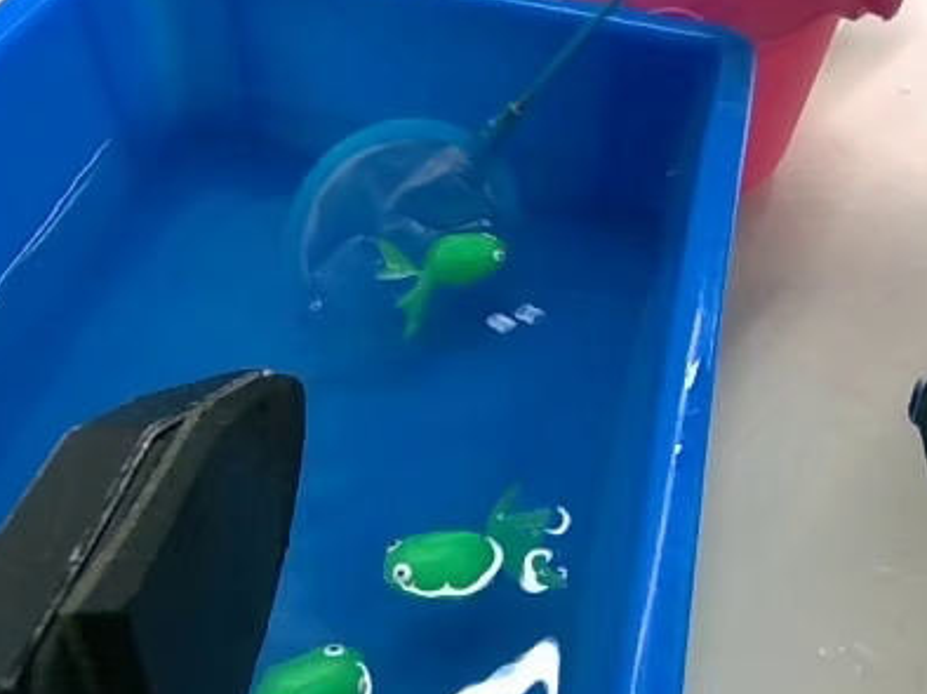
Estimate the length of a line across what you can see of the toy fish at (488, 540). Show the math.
Real span ≈ 3.2 cm
Edges: (389, 547), (542, 537)
Span in pixels = √((542 − 389)² + (547 − 537)²) = 153 px
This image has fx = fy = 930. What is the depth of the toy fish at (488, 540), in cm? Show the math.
Distance from the camera = focal length × real span ÷ span in pixels = 930 × 3.2 ÷ 153 = 19.5 cm
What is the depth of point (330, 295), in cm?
23.5
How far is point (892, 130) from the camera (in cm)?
35.9
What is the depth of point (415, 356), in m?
0.227
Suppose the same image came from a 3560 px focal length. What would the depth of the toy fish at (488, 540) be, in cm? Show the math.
Distance from the camera = focal length × real span ÷ span in pixels = 3560 × 3.2 ÷ 153 = 74.5 cm
